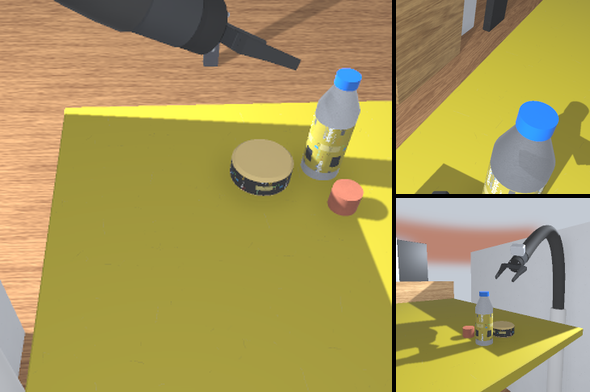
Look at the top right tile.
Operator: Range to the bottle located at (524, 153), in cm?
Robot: approx. 20.8 cm
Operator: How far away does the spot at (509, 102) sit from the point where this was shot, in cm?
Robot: approx. 45.1 cm
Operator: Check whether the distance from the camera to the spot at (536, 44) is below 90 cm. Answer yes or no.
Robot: yes
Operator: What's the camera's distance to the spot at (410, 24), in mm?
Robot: approx. 1295 mm
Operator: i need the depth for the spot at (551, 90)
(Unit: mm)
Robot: approx. 492 mm
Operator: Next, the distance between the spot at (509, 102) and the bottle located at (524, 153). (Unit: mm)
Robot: approx. 246 mm
